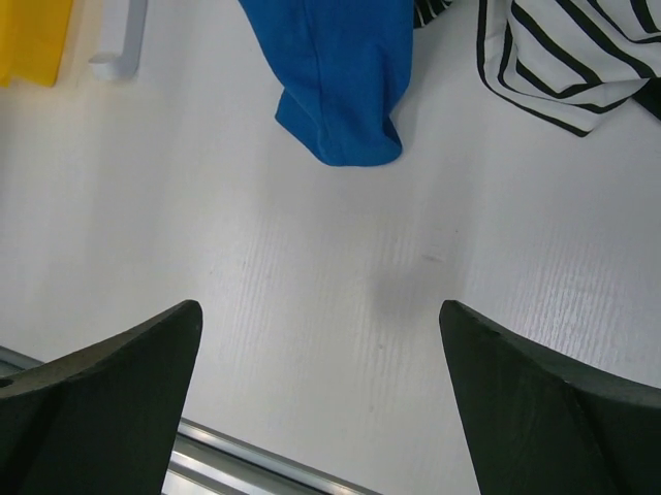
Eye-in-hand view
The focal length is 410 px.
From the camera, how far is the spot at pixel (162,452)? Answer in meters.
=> ~0.113 m.
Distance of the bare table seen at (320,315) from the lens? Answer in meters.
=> ~0.305 m.
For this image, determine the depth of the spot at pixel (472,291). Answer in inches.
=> ~10.7 in.
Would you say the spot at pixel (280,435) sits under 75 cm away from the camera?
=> Yes.
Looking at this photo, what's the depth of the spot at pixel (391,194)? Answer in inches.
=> ~11.4 in.
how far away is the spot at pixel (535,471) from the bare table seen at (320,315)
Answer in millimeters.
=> ~228 mm.
